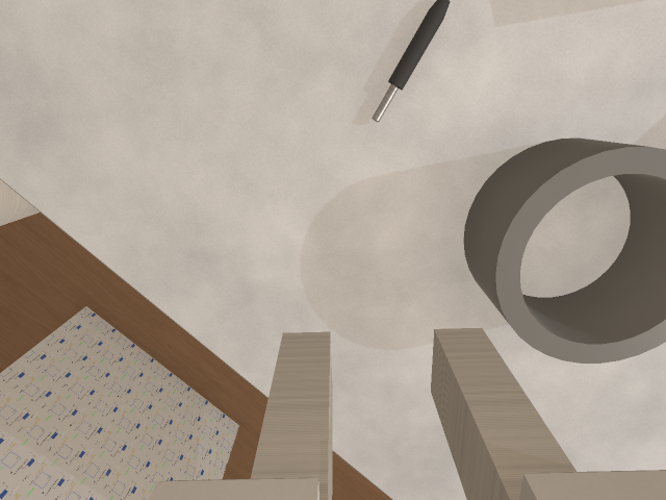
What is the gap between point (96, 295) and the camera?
3.961ft

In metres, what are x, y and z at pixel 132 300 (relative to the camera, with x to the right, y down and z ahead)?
(-0.591, 0.149, 1.211)

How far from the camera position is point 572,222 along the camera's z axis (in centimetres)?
21.5

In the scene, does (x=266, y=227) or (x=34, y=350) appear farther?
(x=34, y=350)

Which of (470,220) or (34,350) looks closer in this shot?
(470,220)

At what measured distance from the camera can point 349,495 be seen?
1445 millimetres

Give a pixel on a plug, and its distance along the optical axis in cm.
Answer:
[413,53], 18.3 cm

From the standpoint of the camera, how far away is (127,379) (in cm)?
114.5

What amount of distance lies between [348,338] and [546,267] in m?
0.117

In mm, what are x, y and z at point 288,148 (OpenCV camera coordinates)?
(-22, -51, 205)

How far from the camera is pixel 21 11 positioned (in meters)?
0.187

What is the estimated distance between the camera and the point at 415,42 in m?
0.182

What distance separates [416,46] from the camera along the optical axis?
18.2 centimetres

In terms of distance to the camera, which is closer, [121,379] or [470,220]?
[470,220]

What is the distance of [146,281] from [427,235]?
0.158 meters

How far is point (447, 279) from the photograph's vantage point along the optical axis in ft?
0.743

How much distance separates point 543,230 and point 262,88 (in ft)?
0.528

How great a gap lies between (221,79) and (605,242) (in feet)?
0.701
